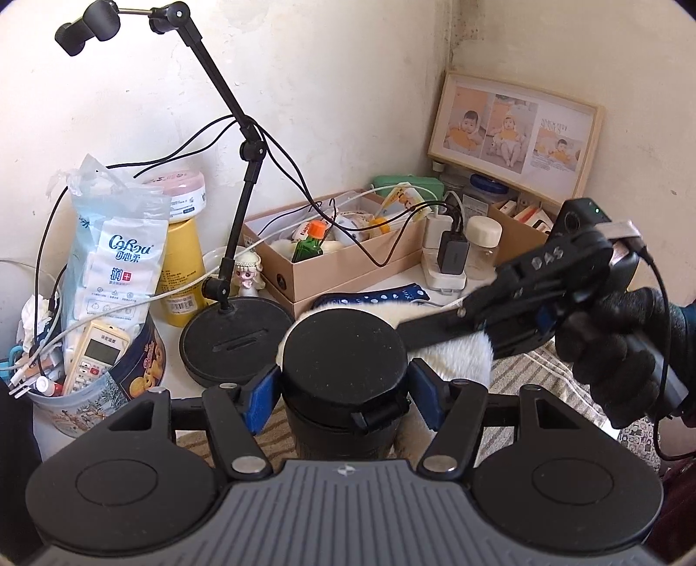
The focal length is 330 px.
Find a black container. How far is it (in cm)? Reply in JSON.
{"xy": [344, 360], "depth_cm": 12.6}
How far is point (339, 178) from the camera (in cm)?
61.6
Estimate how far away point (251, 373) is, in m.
0.350
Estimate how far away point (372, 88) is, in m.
0.542
